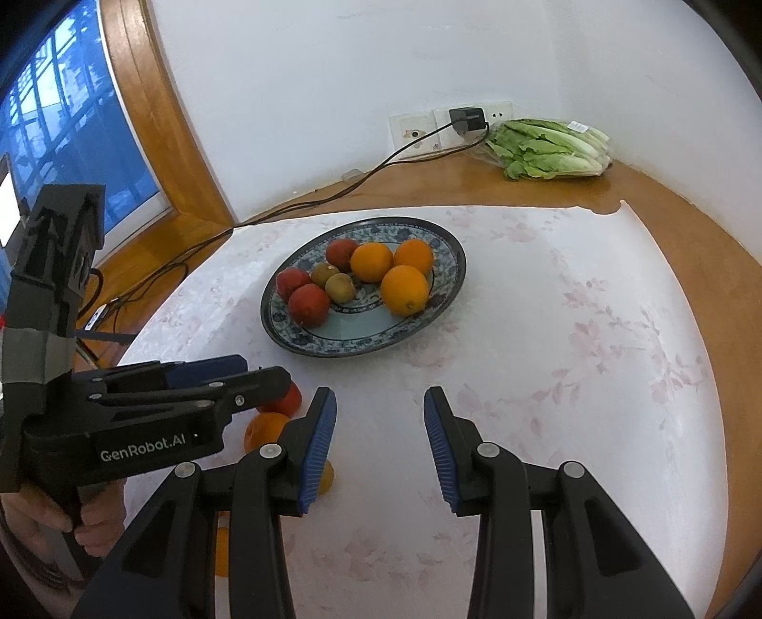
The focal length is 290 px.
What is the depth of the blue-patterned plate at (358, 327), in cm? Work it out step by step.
True span ≈ 17.2 cm
Edge pixels: (262, 320), (464, 253)
Span in the image = √((464 - 262)² + (320 - 253)²) = 213 px
Depth = focal length × true span / span in the image = 290 × 17.2 / 213 = 23.4 cm
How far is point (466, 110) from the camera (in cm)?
39.5
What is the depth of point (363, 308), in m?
0.229
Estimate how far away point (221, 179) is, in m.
0.431
